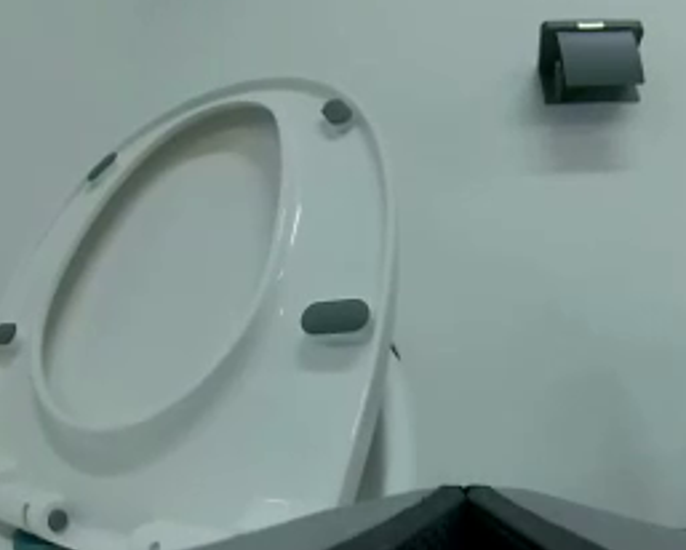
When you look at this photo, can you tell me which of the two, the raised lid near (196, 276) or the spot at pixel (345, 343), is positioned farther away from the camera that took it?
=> the raised lid near (196, 276)
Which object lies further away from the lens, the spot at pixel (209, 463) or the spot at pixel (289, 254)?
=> the spot at pixel (289, 254)
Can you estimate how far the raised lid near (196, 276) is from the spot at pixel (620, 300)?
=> about 21.2 in
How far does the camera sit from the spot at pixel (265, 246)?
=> about 12.3 in
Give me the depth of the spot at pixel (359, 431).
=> about 7.3 in
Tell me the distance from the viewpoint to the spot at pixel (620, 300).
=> about 19.2 in
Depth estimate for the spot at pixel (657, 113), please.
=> about 21.4 in
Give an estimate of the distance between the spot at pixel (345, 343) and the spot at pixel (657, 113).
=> about 28.2 in
